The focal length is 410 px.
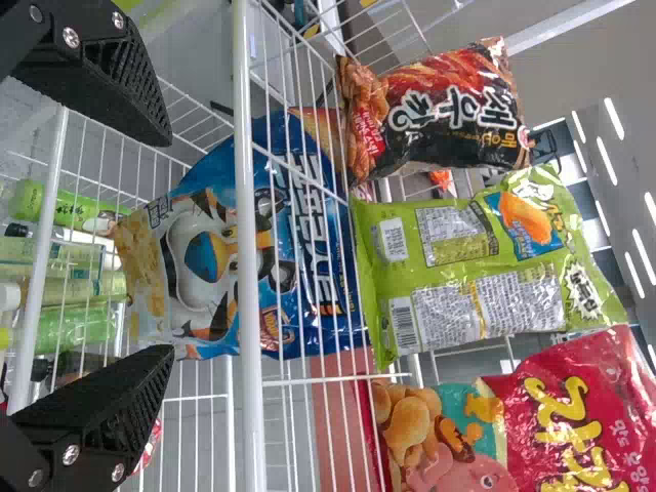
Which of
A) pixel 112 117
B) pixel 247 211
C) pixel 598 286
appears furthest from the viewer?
pixel 598 286

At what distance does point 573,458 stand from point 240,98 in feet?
1.09

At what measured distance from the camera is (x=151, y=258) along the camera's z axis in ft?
1.43

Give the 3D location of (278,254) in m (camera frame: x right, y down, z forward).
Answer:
(-0.055, 0.011, 0.408)

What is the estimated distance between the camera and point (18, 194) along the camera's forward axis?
0.59 meters

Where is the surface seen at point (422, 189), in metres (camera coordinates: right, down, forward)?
(0.298, -0.180, 1.335)

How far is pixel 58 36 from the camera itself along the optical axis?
97 mm

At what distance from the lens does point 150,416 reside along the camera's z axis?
0.11 metres

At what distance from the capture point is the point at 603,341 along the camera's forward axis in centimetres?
30.4

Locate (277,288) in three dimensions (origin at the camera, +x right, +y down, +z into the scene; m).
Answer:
(-0.055, 0.045, 0.403)

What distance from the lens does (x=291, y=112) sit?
43.7 centimetres

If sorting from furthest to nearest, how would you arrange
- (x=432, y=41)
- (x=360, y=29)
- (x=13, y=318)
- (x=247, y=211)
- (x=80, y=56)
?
(x=432, y=41) > (x=360, y=29) > (x=13, y=318) > (x=247, y=211) > (x=80, y=56)

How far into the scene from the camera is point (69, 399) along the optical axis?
9.8 centimetres

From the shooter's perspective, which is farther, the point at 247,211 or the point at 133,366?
the point at 247,211

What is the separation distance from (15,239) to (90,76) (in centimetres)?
58.5

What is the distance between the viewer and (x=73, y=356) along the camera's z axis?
1.960ft

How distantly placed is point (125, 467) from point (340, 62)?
0.44 meters

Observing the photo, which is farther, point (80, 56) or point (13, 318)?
point (13, 318)

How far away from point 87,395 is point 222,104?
1.87 m

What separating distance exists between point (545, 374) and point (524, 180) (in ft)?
0.60

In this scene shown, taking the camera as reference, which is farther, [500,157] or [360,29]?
[360,29]

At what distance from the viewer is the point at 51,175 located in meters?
0.42

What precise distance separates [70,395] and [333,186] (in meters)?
0.35
